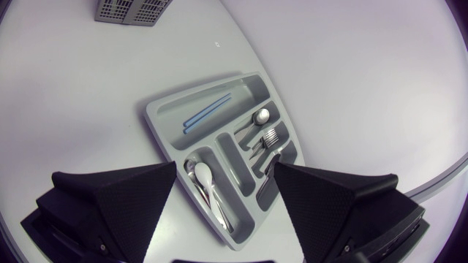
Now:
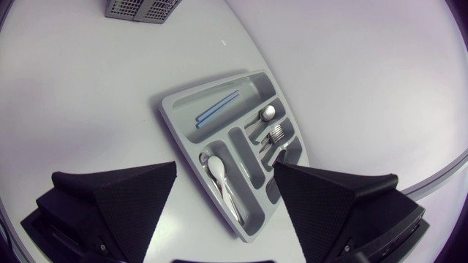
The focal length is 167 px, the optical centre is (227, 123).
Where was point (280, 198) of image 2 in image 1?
[274, 202]
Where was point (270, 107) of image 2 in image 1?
[264, 111]
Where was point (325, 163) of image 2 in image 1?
[322, 166]
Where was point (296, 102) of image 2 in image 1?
[292, 105]
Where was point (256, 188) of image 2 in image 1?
[245, 195]
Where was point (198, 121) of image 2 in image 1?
[186, 126]
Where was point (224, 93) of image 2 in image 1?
[215, 96]
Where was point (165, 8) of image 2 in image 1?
[155, 10]
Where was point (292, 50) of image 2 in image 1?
[289, 51]
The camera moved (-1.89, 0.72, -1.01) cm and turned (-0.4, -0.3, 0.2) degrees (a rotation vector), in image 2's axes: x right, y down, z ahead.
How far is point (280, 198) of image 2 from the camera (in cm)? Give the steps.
Match in image 1: (274, 202)
Lens distortion: too large to triangulate
Estimated depth ≈ 32.2 cm
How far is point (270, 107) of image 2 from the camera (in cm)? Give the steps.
Match in image 1: (264, 111)
Lens distortion: small
Without the rotation = (264, 111) rotated by (0.4, 0.3, -0.2) degrees = (265, 110)
Shift in x = 265 - 270 = -5 px, too small to triangulate
Estimated depth ≈ 47.3 cm
